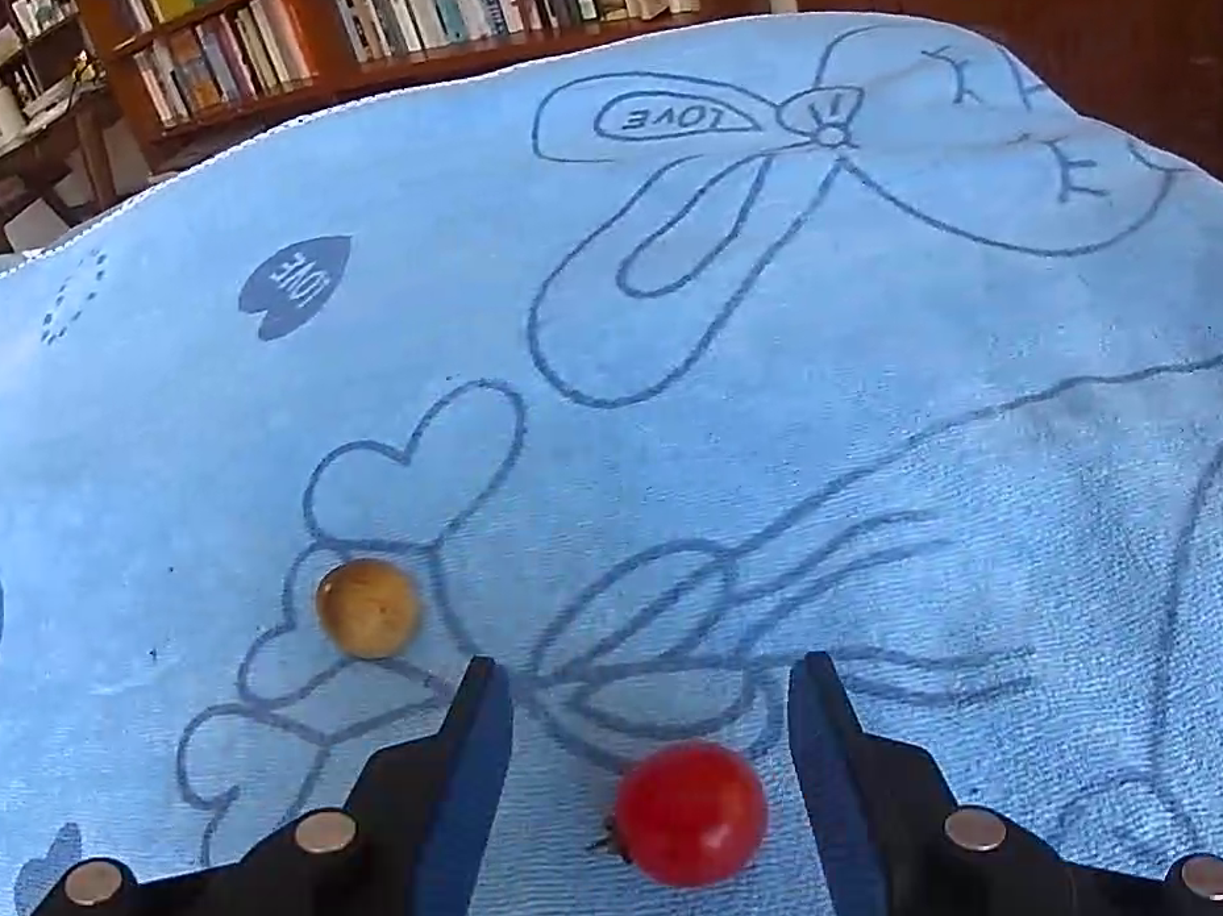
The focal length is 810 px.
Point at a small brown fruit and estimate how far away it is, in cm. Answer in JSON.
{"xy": [366, 607], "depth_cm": 19.1}
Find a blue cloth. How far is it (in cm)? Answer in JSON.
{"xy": [918, 394], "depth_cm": 22.0}
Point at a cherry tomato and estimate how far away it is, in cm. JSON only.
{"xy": [694, 814], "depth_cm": 13.8}
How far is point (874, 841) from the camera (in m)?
0.075
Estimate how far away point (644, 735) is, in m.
0.172
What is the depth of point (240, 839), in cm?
17.0
